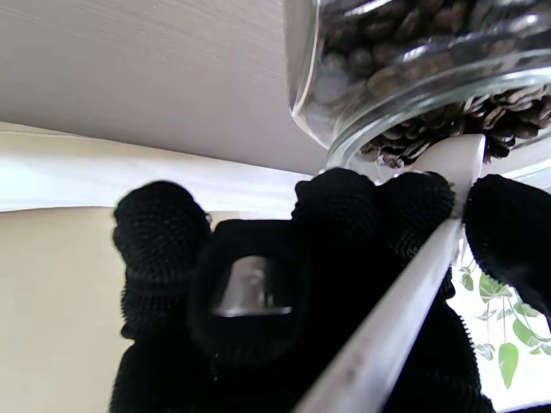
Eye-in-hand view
**Guess how far the white spoon near (404, 303) is from the lens. Answer in a sentence.**
The distance from the camera to the white spoon near (404, 303) is 57 mm.

**quick q: the point at (479, 70) under 50 mm from the cam? Return a boolean.**
false

**In terms of depth, which comes first from the camera: the point at (33, 230) or the point at (438, 253)? Answer in a sentence.**
Of the point at (33, 230) and the point at (438, 253), the one in front from the camera's view is the point at (438, 253).

**Straight-line distance, the point at (438, 253) to the white spoon near (404, 303)? Answer in a sentence.**
Taking depth into account, the point at (438, 253) and the white spoon near (404, 303) are 17 mm apart.

**how far the point at (22, 5) from the point at (362, 183)
Answer in a sentence.**
The distance from the point at (22, 5) to the point at (362, 183) is 217 mm.

**What's the depth to the point at (351, 209)? Answer in a sentence.**
The distance from the camera to the point at (351, 209) comes out to 71 mm.

**Camera distance of the point at (22, 5)? Answer in a sentence.**
From where the picture was taken, the point at (22, 5) is about 190 mm away.

**Which sits further from the lens, the point at (362, 183) or the point at (137, 127)? Answer in a sentence.**
From the camera's viewpoint, the farther of the point at (137, 127) and the point at (362, 183) is the point at (137, 127).

